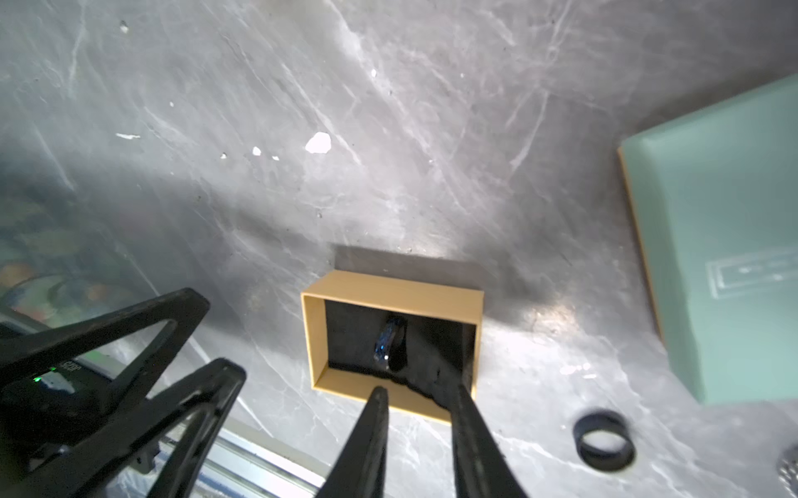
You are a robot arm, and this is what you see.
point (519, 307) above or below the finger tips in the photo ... above
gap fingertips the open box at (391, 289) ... 5 centimetres
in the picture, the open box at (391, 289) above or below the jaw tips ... above
